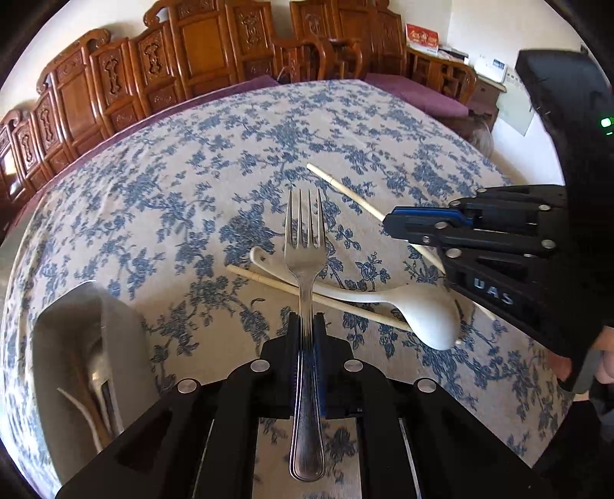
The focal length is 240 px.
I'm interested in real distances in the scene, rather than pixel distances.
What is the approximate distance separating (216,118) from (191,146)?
0.349 feet

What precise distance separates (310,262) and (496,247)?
10.6 centimetres

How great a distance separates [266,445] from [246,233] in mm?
173

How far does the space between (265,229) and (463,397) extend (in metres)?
0.22

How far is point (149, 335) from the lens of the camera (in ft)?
0.51

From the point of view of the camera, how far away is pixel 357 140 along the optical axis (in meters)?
0.30

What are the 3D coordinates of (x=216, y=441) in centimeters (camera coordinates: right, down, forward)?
(-2.4, 4.7, 4.5)

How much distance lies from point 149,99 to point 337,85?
36.14 inches

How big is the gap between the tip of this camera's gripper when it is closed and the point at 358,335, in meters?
0.05

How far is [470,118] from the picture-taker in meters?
0.80

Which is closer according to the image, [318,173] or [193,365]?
[193,365]

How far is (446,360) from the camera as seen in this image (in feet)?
0.47

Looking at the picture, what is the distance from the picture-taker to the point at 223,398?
6.2 centimetres

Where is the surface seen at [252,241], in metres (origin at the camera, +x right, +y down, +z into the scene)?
(-0.048, -0.018, 0.203)

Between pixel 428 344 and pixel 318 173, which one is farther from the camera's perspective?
pixel 318 173

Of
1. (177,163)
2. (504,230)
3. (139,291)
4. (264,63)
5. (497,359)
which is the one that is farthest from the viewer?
(264,63)

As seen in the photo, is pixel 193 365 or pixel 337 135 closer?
pixel 193 365

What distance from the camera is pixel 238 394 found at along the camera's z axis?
6.4 cm

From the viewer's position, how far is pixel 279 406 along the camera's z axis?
0.07 m

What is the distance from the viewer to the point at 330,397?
6.9 cm

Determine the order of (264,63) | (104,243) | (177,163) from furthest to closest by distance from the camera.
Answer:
(264,63)
(177,163)
(104,243)

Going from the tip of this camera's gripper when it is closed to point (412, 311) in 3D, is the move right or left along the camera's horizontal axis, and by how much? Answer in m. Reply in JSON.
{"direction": "right", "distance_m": 0.070}

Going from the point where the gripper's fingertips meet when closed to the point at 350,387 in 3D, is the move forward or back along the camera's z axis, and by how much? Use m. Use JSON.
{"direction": "back", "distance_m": 0.058}

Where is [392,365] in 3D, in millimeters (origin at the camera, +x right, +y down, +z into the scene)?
(59, 73, 145)

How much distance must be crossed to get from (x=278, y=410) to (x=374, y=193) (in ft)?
0.74

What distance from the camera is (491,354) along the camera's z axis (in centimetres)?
14.0

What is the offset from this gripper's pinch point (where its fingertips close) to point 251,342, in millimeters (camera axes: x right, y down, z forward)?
(-38, 23, 25)
